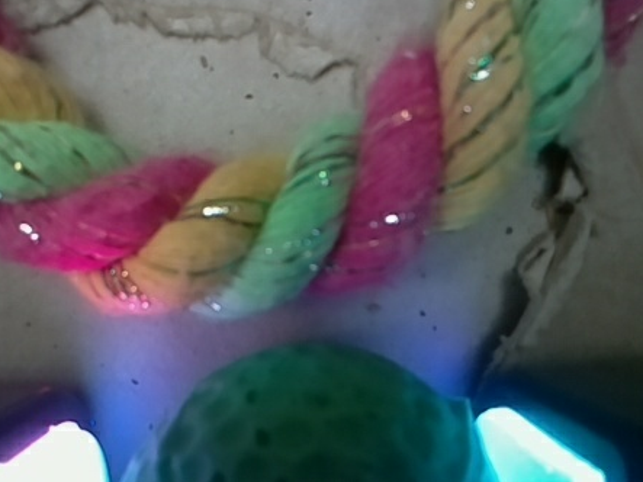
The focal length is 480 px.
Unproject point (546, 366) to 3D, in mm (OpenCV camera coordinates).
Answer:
(29, 16, 64)

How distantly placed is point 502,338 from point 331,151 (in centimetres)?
3.6

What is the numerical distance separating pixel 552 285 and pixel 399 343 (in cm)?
2.1

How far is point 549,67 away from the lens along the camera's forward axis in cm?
4.3

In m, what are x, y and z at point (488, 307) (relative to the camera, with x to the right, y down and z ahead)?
(0.021, 0.008, 0.064)

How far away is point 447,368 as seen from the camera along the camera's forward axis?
6.4cm

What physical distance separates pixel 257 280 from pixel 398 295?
0.023 m

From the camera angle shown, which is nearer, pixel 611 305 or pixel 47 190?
pixel 47 190

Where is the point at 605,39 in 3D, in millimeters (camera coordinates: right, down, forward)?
(26, -19, 45)

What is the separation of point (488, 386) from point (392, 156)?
36 millimetres

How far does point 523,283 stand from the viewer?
6.4 centimetres

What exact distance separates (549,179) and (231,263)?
4.2 centimetres

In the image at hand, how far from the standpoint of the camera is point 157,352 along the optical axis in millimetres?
58

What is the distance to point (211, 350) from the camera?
0.059m

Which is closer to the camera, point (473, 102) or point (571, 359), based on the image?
point (473, 102)

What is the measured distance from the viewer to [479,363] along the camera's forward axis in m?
0.065

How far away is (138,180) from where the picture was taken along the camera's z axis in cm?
4.4

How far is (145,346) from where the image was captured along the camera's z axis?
57 mm

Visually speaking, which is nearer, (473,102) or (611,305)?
(473,102)

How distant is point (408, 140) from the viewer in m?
0.045

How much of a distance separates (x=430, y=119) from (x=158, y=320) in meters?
0.039
